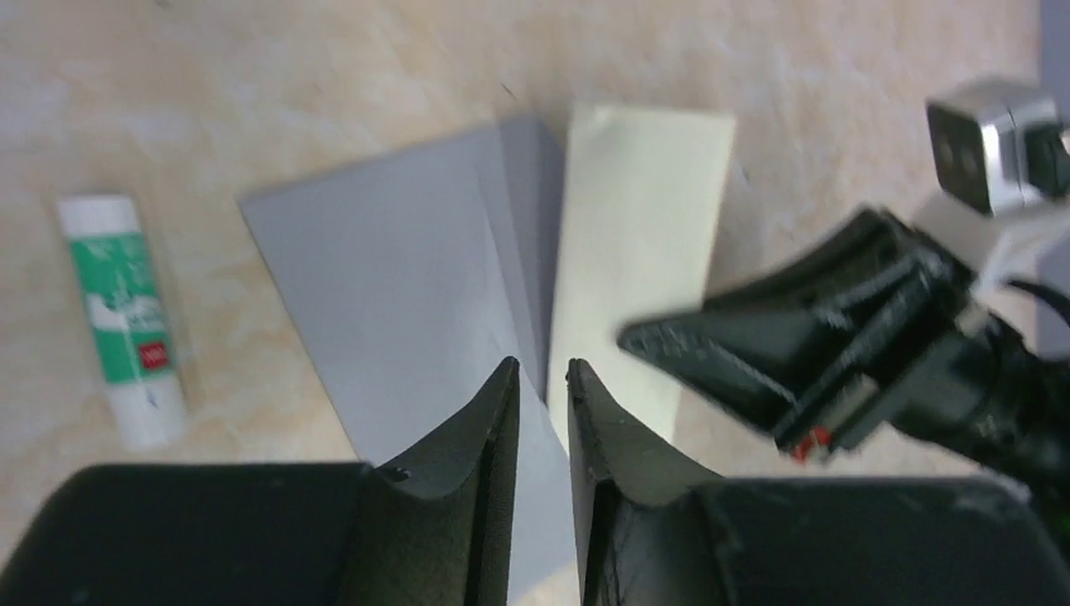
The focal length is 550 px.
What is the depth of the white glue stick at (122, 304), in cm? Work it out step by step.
Real size ≈ 8.3 cm
Edge pixels: (93, 196), (161, 446)
Apparent size = √((161 − 93)² + (446 − 196)²) = 259 px
Distance = focal length × real size ÷ apparent size = 550 × 8.3 ÷ 259 = 17.6 cm
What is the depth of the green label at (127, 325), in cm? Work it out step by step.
Real size ≈ 4.6 cm
Edge pixels: (105, 237), (141, 377)
Apparent size = √((141 − 105)² + (377 − 237)²) = 145 px
Distance = focal length × real size ÷ apparent size = 550 × 4.6 ÷ 145 = 17.4 cm
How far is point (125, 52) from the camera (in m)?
0.180
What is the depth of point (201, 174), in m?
0.194
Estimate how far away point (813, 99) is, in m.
0.343
